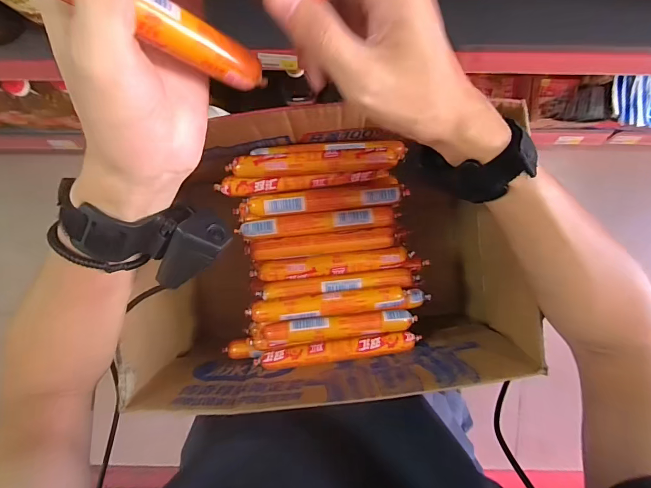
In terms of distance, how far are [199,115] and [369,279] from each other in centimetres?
23.2

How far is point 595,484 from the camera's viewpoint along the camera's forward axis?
0.884 feet

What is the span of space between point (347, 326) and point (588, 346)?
0.657ft

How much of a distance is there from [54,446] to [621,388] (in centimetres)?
41.0

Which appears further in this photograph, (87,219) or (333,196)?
(333,196)

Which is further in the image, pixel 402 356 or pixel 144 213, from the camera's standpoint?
pixel 402 356

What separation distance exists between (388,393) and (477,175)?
19.6 cm

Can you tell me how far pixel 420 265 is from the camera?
414 mm

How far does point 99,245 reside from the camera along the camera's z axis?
23.7cm

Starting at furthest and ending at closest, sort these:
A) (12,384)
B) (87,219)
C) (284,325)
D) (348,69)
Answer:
(284,325) > (12,384) > (87,219) > (348,69)

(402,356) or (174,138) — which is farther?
(402,356)

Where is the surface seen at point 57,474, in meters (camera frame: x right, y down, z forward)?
(-0.184, 0.158, 0.266)

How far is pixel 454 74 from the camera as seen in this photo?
8.52 inches

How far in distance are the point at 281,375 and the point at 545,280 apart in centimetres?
24.8

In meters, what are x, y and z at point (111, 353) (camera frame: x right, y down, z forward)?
(-0.177, 0.091, 0.322)

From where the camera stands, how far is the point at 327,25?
0.189m

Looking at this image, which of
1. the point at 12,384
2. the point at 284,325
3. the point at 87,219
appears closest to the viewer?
the point at 87,219

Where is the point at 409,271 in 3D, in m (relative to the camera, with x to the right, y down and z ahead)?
(0.087, 0.029, 0.402)

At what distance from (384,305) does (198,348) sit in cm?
25.8

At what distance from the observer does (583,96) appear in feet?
2.619

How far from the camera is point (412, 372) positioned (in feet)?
1.160

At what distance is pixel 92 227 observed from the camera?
229 mm

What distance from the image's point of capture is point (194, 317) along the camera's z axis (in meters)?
0.519
